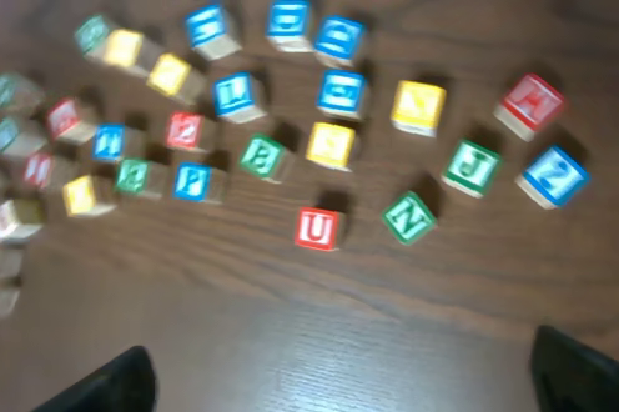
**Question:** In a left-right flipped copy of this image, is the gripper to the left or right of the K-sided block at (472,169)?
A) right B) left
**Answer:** A) right

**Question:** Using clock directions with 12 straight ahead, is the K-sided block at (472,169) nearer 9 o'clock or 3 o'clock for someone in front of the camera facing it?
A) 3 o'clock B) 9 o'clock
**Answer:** B) 9 o'clock

